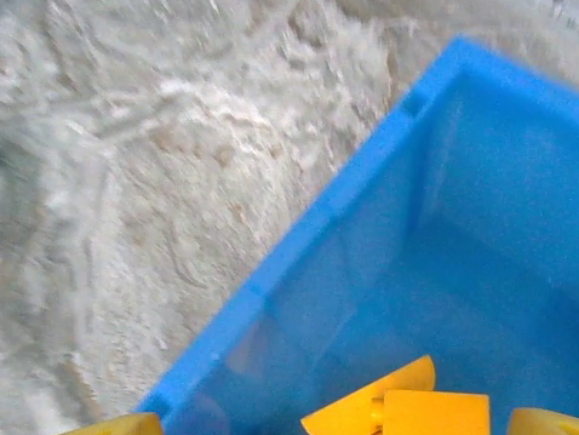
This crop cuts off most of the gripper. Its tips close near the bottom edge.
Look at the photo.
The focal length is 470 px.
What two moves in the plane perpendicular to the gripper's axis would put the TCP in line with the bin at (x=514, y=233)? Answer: 9.4 cm to the right; 2.2 cm down
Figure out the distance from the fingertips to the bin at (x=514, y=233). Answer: 18.4 cm
